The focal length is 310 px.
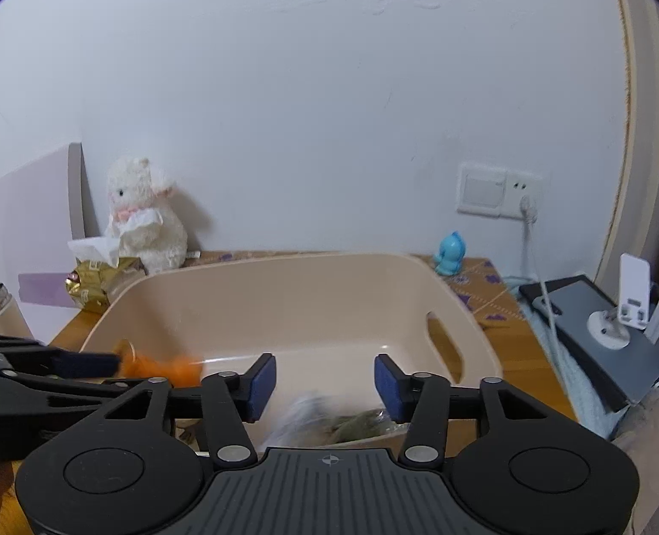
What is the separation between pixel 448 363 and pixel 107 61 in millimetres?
746

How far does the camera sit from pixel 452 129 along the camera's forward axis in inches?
17.70

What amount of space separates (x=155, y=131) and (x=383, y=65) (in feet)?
1.34

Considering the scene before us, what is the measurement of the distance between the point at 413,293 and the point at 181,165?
46.5 cm

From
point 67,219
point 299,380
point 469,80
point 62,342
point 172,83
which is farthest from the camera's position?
point 67,219

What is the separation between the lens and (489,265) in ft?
1.68

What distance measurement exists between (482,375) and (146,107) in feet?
2.08

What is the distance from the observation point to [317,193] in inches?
20.67

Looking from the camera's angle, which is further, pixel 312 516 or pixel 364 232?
pixel 364 232

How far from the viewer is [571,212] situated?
1.575 ft

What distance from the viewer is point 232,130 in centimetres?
48.3

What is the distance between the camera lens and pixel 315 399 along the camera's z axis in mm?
282

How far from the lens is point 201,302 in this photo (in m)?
0.30

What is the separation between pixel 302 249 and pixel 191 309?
301 mm

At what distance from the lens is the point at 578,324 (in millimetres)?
401

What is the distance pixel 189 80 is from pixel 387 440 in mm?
572

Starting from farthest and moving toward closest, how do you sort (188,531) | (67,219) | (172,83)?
(67,219), (172,83), (188,531)

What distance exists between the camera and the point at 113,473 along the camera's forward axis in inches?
1.58

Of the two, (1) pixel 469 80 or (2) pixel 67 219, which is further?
(2) pixel 67 219

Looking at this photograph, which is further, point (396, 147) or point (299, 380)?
point (396, 147)

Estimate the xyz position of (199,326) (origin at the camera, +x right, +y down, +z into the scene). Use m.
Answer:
(-0.137, 0.061, 0.311)

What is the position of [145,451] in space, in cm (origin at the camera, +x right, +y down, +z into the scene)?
(-3.8, 3.7, 4.9)

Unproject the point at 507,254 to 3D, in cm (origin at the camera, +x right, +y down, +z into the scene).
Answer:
(33.7, -2.9, 53.9)
